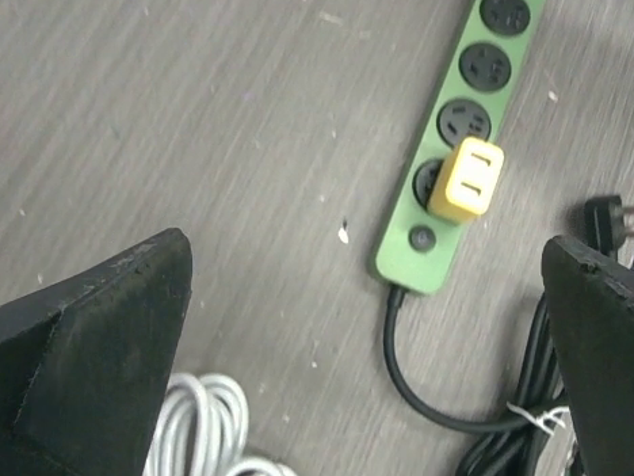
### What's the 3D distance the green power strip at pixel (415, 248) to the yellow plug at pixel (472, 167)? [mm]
Roughly 65 mm in a straight line.

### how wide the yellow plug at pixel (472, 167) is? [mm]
Best guess: 31 mm.

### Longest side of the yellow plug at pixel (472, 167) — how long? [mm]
Estimated 49 mm.

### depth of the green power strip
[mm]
356 mm, roughly.

